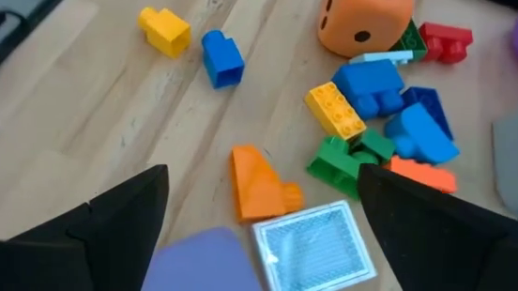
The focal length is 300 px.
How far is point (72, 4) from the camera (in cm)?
35.8
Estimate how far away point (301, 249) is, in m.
0.253
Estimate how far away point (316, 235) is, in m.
0.259
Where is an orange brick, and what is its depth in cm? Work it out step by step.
Position in the image: (433, 176)
Edge pixels: (391, 159), (456, 186)
Span in pixels = √((456 - 391)² + (186 - 159)²) = 70 px
True span ≈ 6.5 cm
Distance = focal length × true span / span in pixels = 300 × 6.5 / 70 = 27.9 cm
